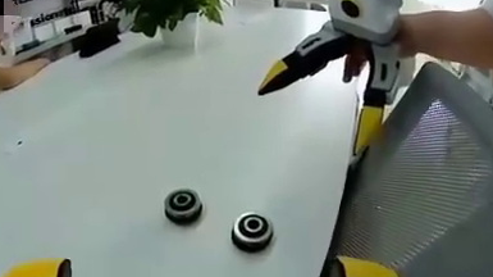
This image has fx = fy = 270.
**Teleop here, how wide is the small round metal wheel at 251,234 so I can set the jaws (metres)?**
0.042 metres

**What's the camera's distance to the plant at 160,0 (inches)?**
30.9 inches

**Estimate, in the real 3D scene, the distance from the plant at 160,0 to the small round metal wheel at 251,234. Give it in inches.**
30.8 inches

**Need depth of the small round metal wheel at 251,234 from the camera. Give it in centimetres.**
26.3 centimetres

